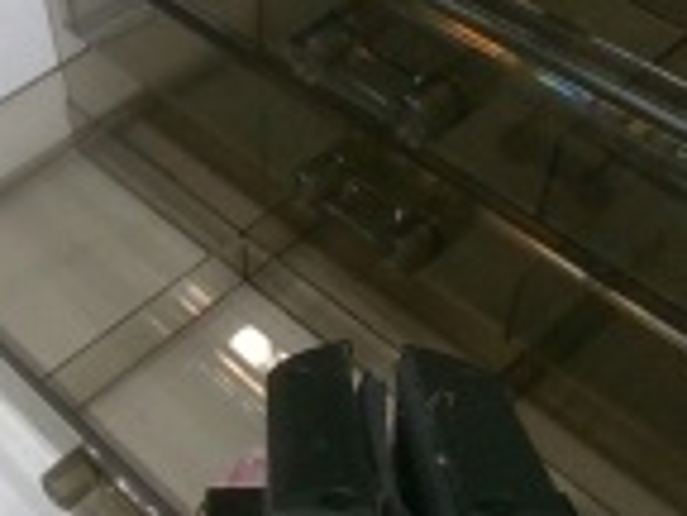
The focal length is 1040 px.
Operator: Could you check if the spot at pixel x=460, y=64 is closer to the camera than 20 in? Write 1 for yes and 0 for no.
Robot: 1
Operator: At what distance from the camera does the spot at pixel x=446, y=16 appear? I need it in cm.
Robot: Depth: 18.0 cm.
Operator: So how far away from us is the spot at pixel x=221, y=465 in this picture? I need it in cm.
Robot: The camera is 23.2 cm from the spot at pixel x=221, y=465.
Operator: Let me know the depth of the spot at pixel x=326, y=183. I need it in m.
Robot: The depth is 0.226 m.
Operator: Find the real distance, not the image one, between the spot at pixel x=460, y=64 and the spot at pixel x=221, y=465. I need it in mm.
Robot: It's about 105 mm.
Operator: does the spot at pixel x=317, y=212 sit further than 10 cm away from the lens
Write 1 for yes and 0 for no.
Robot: 1
